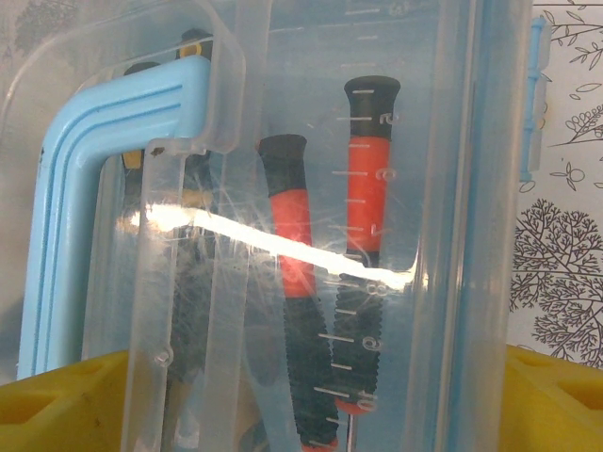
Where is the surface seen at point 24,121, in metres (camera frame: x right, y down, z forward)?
(-0.218, -0.081, 0.282)

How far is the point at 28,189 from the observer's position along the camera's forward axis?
0.912ft

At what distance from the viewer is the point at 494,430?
0.266 ft

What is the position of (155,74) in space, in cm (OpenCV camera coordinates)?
(-3.5, -3.5, 8.6)

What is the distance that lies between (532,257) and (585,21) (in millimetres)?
110

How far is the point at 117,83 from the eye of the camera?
0.090 meters

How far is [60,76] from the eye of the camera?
0.276 metres

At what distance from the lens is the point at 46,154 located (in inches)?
3.76

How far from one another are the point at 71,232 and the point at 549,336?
0.631ft

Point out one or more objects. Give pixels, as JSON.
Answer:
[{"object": "case", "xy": [452, 188]}]

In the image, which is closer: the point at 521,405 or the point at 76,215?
the point at 521,405

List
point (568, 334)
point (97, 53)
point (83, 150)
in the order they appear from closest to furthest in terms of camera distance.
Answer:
point (83, 150)
point (568, 334)
point (97, 53)

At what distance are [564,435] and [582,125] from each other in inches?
6.06

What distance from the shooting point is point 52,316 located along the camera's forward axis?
9.9 centimetres

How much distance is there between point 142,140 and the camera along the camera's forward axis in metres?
0.088

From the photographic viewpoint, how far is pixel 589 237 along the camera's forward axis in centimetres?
16.2

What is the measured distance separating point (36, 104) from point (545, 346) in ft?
1.203

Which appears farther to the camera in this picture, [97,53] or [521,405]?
[97,53]
